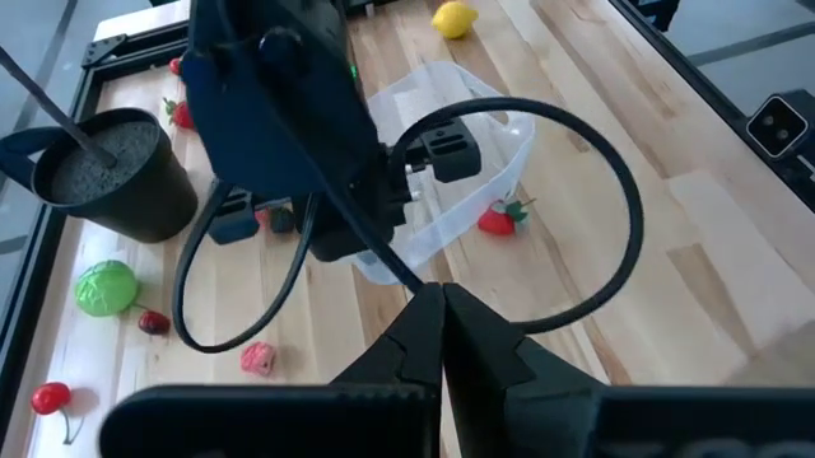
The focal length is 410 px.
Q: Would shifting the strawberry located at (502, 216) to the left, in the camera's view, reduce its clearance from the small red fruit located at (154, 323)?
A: yes
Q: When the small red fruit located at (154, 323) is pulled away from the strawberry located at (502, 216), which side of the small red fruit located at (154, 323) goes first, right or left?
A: left
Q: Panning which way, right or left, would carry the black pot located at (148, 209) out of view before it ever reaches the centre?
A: right
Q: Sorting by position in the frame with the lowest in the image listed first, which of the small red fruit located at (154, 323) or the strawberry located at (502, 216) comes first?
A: the small red fruit
